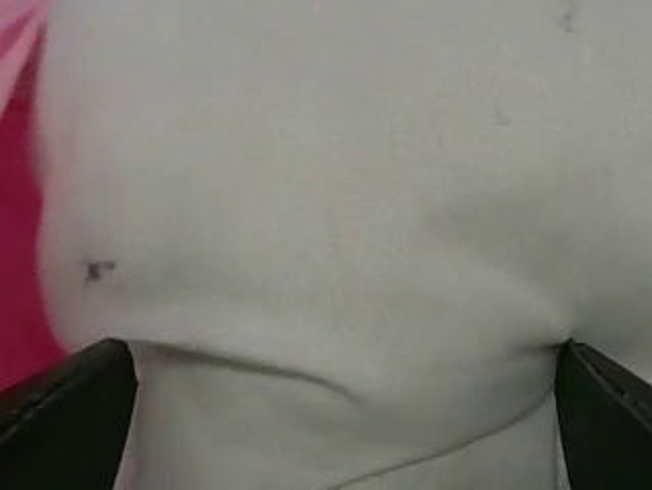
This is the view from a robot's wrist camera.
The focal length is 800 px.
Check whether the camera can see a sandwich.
No

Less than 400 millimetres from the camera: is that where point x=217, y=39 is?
Yes

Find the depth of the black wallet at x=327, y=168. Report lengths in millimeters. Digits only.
Not in view

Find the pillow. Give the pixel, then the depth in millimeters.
x=397, y=139, 142 millimetres

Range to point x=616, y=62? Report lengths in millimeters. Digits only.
149

